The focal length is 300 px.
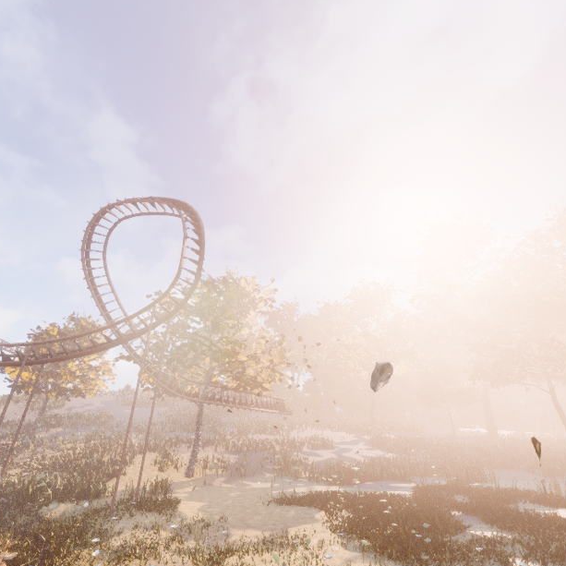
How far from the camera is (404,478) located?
26.3m

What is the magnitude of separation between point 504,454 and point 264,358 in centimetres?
2956

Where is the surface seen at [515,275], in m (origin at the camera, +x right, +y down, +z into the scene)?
(37.59, -1.09, 47.71)

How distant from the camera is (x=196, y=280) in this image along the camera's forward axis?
21760 millimetres

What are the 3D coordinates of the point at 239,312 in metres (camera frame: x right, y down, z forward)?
(-4.85, 3.37, 32.95)

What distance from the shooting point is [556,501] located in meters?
15.8

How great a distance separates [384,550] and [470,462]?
2977 centimetres

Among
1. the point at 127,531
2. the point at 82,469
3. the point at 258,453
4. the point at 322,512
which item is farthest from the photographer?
the point at 258,453

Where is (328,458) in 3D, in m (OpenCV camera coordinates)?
(5.17, 20.15, 33.67)

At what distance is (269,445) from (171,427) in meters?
17.7

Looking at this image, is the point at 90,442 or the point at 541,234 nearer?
the point at 90,442

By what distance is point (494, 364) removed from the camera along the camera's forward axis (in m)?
40.4

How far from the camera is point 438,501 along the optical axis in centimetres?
1712

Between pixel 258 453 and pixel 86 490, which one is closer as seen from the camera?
pixel 86 490

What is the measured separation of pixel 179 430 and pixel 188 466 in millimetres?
21548

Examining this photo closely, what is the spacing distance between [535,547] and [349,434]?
38584mm

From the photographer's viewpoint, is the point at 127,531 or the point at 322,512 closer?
the point at 127,531

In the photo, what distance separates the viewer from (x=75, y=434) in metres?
40.8

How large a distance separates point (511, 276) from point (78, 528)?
202 ft

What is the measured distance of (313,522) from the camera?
14.0 meters

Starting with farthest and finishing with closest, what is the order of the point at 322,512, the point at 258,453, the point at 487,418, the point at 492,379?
the point at 487,418
the point at 492,379
the point at 258,453
the point at 322,512

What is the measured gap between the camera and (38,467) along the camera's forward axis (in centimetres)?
2758

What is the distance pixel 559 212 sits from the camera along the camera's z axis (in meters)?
50.4
